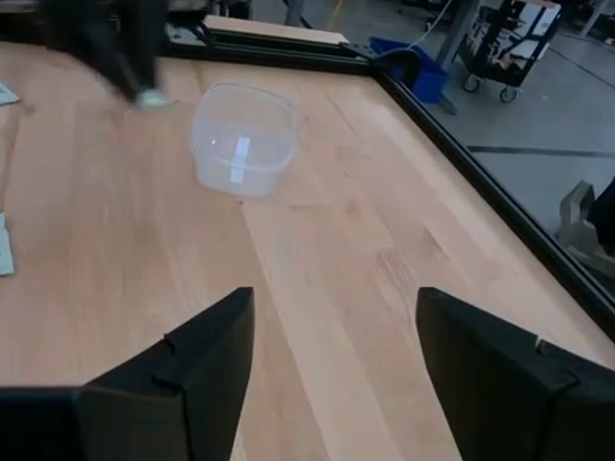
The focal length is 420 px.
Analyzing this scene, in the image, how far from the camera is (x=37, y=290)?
0.885ft

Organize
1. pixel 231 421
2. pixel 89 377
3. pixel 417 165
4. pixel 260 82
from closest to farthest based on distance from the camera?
pixel 231 421
pixel 89 377
pixel 417 165
pixel 260 82

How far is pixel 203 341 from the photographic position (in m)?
0.073

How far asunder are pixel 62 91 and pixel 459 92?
3.126 m

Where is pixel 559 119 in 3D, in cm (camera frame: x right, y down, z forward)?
(194.5, -85.7, 323.8)

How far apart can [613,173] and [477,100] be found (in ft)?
3.320

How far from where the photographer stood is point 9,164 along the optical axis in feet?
1.121

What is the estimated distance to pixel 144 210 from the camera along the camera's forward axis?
34.6cm

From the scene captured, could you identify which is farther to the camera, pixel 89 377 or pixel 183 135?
pixel 183 135

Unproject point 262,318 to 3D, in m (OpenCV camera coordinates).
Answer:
(-0.033, 0.064, 0.303)

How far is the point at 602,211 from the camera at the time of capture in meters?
1.872

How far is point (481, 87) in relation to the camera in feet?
10.875

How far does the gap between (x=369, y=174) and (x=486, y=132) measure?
2.551 m

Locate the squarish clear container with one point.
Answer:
(245, 138)

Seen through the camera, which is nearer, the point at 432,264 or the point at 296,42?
the point at 432,264

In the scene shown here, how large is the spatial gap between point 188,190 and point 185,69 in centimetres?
24.8

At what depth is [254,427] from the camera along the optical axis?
0.246 m

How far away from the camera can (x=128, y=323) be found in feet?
0.889
